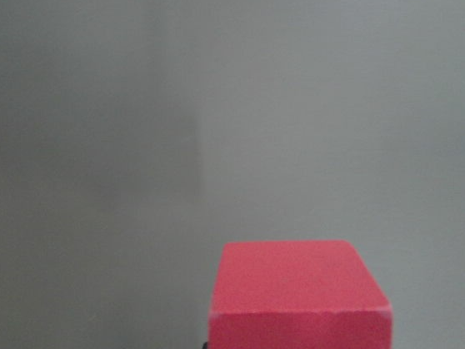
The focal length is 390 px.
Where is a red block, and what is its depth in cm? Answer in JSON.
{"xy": [286, 294], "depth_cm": 11.5}
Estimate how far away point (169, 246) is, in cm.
26.8
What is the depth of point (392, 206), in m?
0.287
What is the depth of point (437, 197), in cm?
29.1
